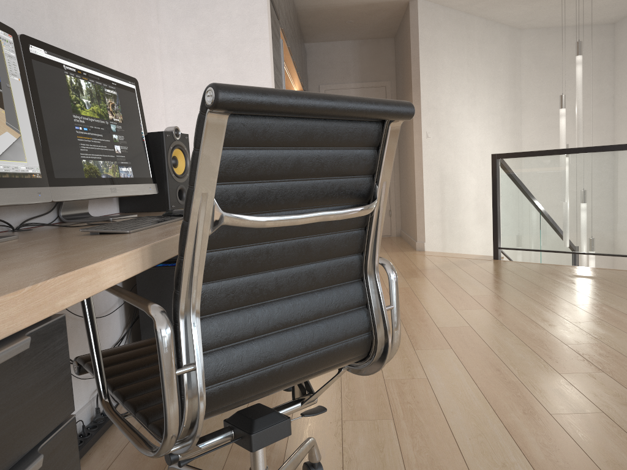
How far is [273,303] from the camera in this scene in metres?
1.02

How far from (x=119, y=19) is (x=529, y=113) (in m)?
6.26

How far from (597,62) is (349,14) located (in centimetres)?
355

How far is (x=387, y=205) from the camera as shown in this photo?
24.8 feet

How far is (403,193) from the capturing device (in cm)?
716

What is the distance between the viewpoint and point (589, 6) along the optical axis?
20.9 feet

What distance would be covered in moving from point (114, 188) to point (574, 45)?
7.20 metres

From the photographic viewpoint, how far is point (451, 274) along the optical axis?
455 centimetres

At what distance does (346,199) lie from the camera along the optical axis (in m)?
1.08

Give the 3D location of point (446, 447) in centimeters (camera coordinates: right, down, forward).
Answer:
(41, 66, 168)

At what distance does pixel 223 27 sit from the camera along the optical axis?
294cm

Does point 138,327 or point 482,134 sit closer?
point 138,327

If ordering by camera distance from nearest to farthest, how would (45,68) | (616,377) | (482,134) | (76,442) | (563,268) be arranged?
(76,442) < (45,68) < (616,377) < (563,268) < (482,134)

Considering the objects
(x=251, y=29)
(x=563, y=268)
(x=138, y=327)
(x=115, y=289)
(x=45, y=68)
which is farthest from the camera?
(x=563, y=268)

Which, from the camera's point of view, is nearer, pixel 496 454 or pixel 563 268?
pixel 496 454

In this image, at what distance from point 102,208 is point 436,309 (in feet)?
6.92

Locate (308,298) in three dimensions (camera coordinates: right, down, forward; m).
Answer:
(-0.01, 0.13, 1.08)

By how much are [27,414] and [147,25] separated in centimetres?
260

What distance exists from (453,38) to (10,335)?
6402 mm

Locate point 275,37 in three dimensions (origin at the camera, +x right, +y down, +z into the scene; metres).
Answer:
(-0.23, -1.20, 3.30)

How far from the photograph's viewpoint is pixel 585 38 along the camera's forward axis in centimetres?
722

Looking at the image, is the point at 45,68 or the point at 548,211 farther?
the point at 548,211

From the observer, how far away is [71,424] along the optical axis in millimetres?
658
